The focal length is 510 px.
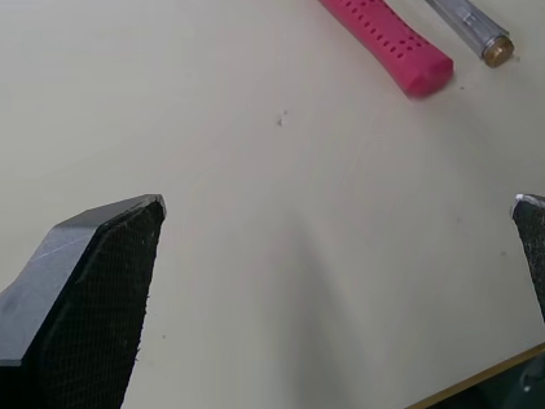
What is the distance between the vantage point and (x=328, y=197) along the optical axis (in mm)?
187

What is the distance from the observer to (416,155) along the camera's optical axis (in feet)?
0.630

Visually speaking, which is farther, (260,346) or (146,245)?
(260,346)

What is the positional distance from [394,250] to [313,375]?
50 mm

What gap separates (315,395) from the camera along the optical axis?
16.0cm

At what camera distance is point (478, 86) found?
0.202 m

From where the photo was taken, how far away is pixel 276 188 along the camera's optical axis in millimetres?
190

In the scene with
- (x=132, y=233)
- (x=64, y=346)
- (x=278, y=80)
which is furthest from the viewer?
(x=278, y=80)

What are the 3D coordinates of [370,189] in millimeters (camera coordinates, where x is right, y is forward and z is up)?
(36, 187, 6)

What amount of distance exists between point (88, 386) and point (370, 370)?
111mm

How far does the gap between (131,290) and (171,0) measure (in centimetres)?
18.9

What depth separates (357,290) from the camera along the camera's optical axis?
172 mm

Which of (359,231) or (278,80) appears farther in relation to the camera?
(278,80)

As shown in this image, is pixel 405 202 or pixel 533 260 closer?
pixel 533 260

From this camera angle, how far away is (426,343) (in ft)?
0.536

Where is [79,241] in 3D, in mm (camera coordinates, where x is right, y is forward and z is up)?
(-27, 72, -5)

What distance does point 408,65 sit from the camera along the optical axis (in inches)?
7.74

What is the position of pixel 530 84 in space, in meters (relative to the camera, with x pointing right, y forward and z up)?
(0.105, 0.200, 0.049)

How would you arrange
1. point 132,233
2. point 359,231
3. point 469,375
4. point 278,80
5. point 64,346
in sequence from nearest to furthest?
point 64,346, point 132,233, point 469,375, point 359,231, point 278,80

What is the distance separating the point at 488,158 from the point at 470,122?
0.056 ft

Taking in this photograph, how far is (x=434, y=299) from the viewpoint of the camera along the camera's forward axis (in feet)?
0.553

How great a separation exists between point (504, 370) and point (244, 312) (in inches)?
3.31

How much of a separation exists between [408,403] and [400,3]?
167 millimetres
